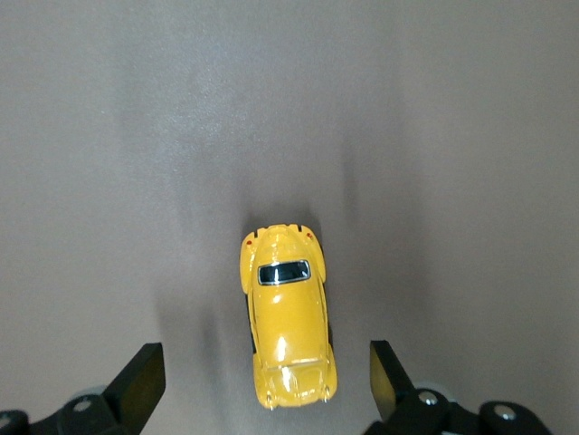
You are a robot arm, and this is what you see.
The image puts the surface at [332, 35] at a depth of 19.4 centimetres.
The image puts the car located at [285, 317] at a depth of 18.2 centimetres.
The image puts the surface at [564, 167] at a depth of 21.4 centimetres.
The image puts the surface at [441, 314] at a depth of 22.0 centimetres.
